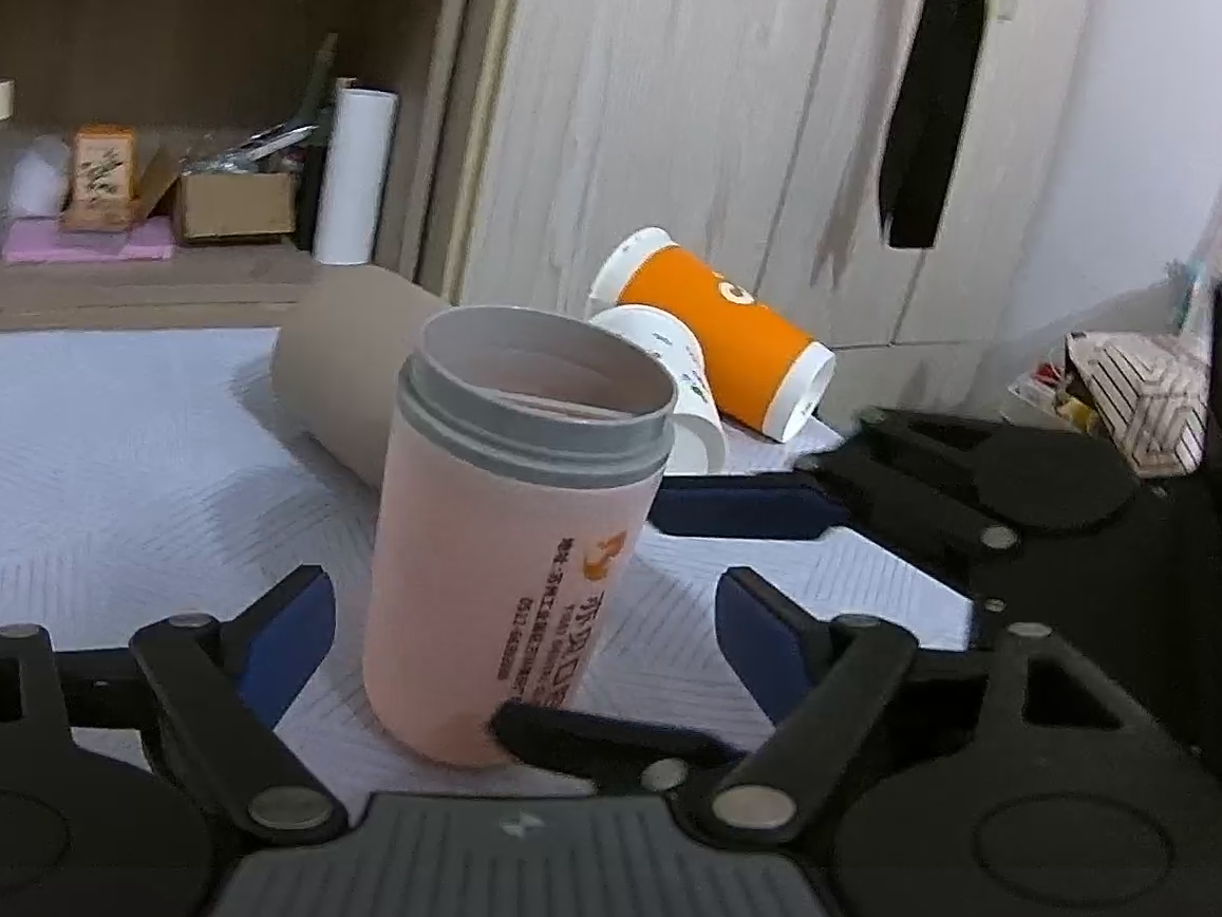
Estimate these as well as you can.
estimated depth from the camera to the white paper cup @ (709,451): 33.5 cm
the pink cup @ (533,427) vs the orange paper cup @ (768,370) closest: the pink cup
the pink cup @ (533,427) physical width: 5.6 cm
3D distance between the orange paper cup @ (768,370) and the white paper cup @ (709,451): 10.1 cm
